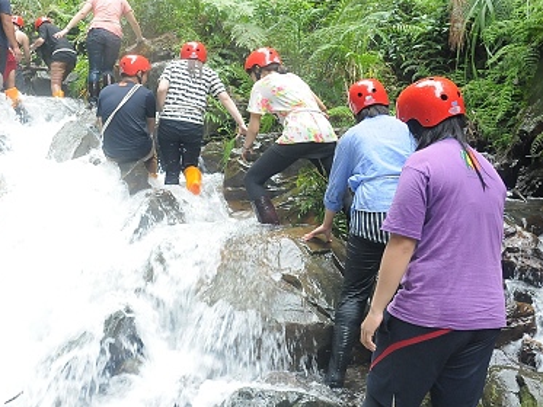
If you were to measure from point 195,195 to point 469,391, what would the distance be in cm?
484

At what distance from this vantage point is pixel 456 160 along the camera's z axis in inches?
123

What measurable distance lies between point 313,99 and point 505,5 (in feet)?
11.7

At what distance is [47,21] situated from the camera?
38.6 ft

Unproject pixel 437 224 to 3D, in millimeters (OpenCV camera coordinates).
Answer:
(685, 86, 3109)

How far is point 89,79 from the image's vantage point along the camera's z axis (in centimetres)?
983

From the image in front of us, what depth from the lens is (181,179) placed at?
324 inches

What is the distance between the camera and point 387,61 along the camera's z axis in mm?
9629

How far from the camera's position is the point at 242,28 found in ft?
32.0

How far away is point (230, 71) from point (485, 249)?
7.07 m

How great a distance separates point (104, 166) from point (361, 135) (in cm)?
454

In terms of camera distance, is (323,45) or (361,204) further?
(323,45)

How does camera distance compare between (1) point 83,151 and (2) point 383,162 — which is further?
(1) point 83,151

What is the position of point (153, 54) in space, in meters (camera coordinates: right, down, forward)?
(-1.72, -2.18, 10.51)

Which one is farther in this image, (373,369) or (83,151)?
(83,151)

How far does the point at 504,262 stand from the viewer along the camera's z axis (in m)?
6.46

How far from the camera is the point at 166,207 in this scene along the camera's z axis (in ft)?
23.7

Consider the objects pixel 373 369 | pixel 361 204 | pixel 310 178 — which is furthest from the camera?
pixel 310 178

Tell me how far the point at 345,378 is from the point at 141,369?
1.47 meters

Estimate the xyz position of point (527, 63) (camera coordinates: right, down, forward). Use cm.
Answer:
(276, -152, 812)

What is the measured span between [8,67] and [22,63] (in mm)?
3076

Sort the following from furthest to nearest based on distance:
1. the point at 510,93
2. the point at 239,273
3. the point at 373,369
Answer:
the point at 510,93 > the point at 239,273 > the point at 373,369

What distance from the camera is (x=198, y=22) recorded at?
421 inches
